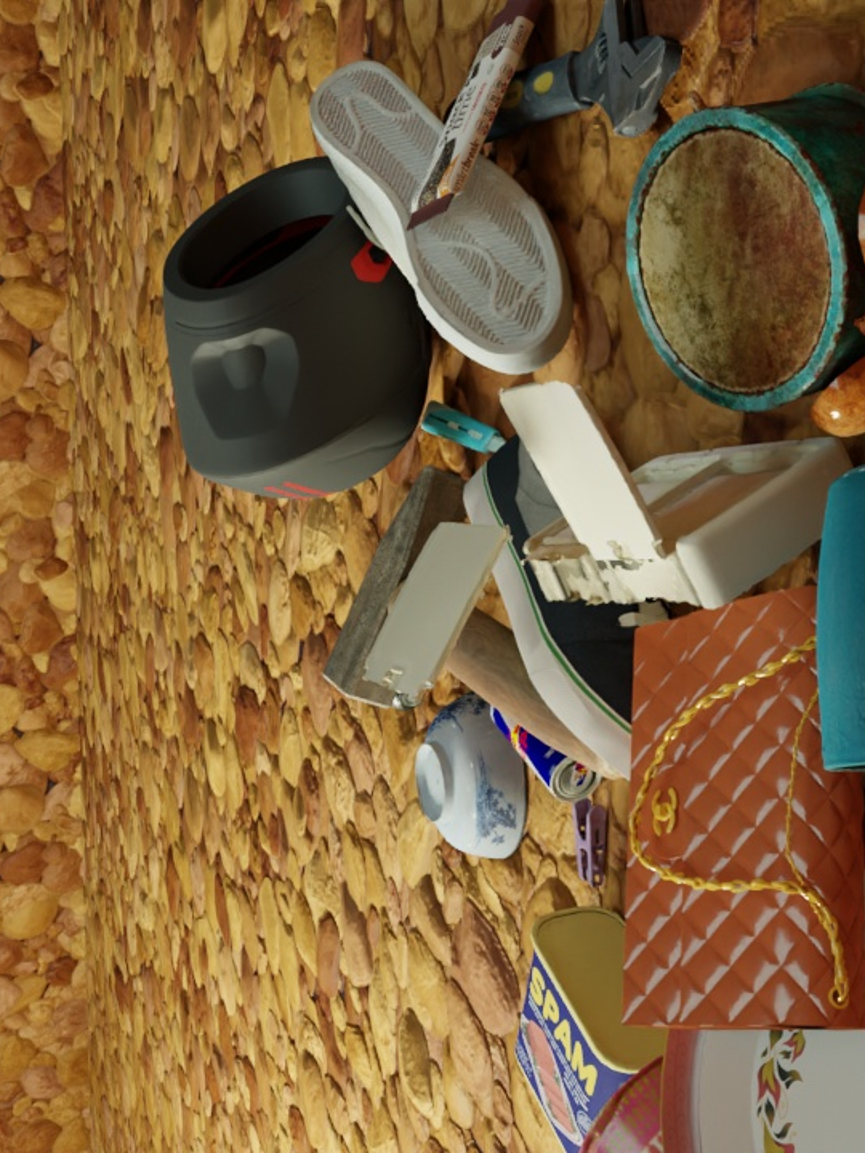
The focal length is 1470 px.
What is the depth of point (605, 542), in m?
0.550
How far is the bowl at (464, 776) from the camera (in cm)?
96.5
